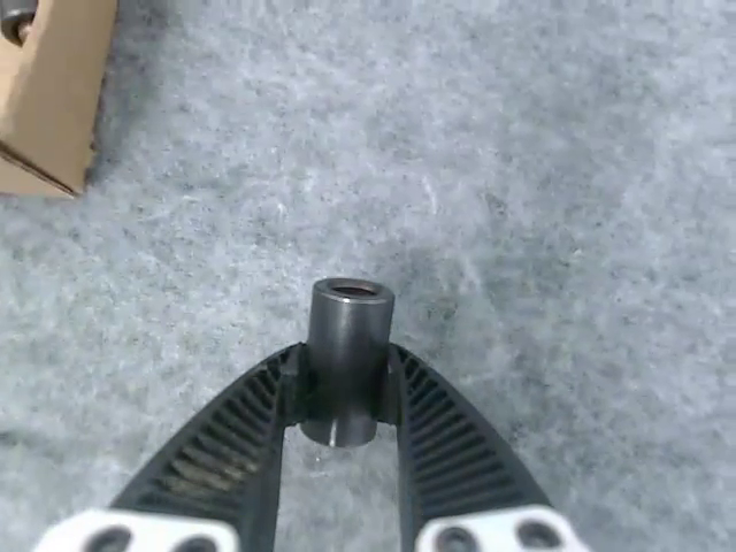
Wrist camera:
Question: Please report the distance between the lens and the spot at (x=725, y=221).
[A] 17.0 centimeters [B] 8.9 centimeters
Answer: [A]

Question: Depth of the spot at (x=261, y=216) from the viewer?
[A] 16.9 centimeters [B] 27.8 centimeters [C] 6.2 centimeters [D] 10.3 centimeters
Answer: [A]

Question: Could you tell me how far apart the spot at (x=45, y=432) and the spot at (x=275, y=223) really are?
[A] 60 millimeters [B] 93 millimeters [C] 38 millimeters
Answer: [B]

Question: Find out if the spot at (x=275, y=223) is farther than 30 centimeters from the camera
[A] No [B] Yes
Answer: [A]

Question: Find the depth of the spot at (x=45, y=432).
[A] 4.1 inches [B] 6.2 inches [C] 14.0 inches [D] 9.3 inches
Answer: [B]

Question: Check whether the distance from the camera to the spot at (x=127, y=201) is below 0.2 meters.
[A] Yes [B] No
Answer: [A]

